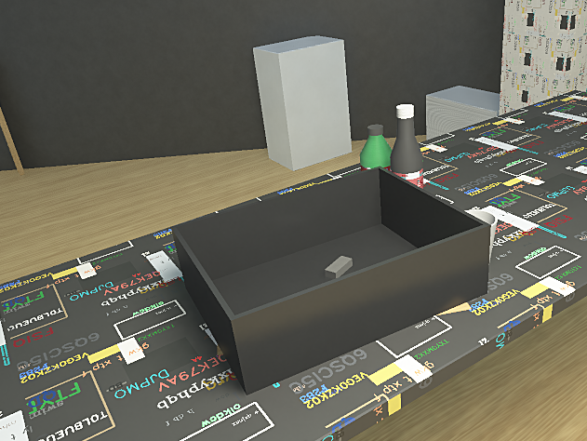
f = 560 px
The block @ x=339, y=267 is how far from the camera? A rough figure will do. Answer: 948 millimetres
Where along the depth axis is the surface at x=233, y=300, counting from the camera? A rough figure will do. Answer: 922 millimetres
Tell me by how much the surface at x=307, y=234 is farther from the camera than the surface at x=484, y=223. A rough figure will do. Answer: 224 millimetres
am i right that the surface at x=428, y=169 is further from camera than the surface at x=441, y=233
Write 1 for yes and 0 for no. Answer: 1
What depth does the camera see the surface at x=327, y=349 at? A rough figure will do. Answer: 760 millimetres
